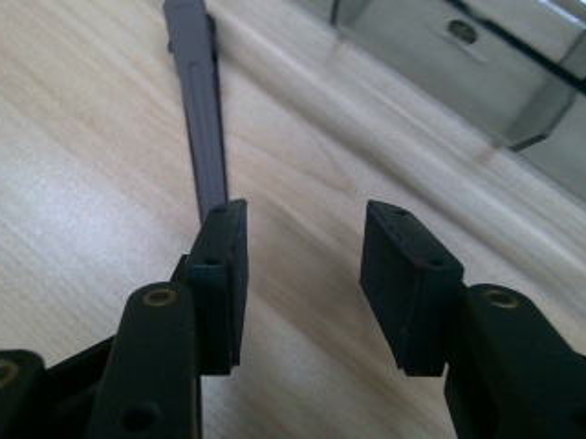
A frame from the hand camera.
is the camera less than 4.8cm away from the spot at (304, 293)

No.

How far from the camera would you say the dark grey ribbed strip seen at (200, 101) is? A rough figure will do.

12cm.

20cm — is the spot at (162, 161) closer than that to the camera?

Yes.

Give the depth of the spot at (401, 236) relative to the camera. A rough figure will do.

8cm.

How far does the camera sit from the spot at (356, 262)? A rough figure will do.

12cm.

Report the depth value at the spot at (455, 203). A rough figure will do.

12cm.

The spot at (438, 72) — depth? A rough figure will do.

12cm.

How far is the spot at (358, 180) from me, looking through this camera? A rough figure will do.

12cm.

